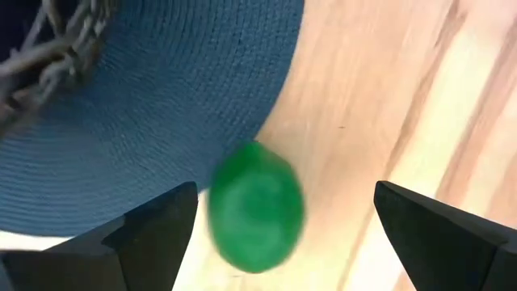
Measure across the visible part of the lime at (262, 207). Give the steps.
Real span ≈ 6.1 cm
Edge pixels: (207, 207), (304, 207)
Span in pixels = 304 - 207 = 97 px
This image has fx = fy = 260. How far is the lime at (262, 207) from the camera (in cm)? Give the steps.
Distance from the camera = focal length × real span / span in pixels = 260 × 6.1 / 97 = 16.4 cm
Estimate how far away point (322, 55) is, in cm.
18.9
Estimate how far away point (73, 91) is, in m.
0.19
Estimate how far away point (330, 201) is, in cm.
21.0
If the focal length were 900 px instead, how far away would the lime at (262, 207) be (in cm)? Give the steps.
Distance from the camera = focal length × real span / span in pixels = 900 × 6.1 / 97 = 56.6 cm
